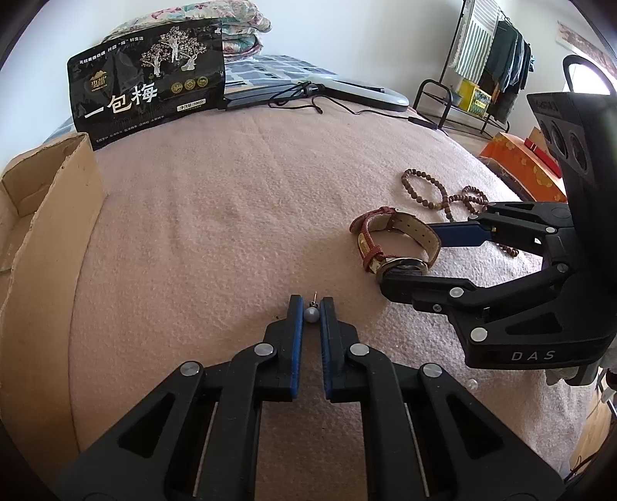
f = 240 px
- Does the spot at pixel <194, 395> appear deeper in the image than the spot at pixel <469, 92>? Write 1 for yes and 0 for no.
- 0
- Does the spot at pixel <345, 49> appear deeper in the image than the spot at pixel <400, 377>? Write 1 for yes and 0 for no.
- 1
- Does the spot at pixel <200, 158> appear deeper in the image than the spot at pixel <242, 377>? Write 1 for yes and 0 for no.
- 1
